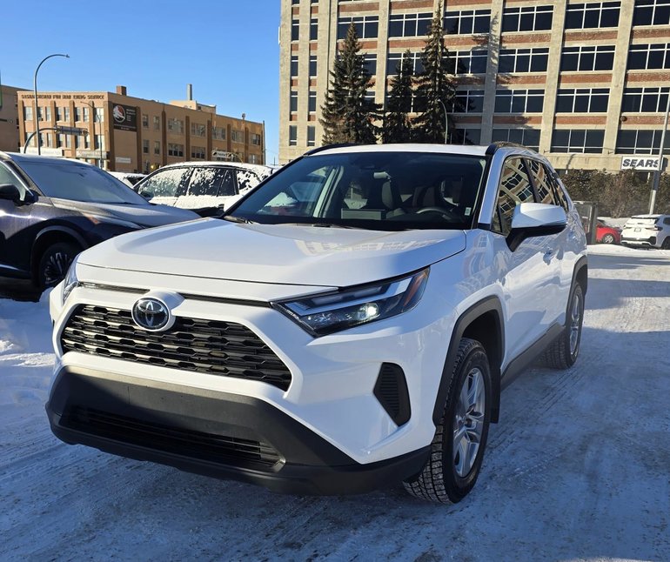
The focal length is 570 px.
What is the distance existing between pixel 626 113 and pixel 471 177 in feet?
158

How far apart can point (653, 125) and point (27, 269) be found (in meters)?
47.7

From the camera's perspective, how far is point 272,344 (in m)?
1.97

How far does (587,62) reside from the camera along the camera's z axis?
148 ft

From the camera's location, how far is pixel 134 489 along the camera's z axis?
2.78 meters

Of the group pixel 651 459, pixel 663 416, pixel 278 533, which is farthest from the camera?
pixel 663 416

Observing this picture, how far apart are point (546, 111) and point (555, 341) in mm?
46719

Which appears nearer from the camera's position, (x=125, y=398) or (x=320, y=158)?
(x=125, y=398)

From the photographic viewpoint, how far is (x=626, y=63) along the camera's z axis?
143 feet

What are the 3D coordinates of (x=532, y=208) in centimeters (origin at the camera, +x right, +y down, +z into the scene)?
(106, -39, 305)

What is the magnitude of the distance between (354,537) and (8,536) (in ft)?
4.73

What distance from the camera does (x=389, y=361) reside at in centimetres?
207

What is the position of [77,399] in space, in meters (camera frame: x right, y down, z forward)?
(-1.03, 0.48, 2.28)

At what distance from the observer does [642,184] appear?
4141 cm

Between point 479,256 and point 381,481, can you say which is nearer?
point 381,481

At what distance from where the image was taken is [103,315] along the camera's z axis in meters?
2.26

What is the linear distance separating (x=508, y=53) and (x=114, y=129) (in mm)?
48527

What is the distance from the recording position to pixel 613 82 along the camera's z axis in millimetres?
44375

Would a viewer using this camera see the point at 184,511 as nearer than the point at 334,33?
Yes

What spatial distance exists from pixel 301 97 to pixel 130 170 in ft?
106

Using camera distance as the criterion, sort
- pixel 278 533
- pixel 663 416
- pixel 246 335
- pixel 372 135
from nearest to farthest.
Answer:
pixel 246 335, pixel 278 533, pixel 663 416, pixel 372 135

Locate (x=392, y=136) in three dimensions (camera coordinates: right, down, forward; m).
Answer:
(4.98, -12.46, 49.00)

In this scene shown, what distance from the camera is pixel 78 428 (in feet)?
7.61
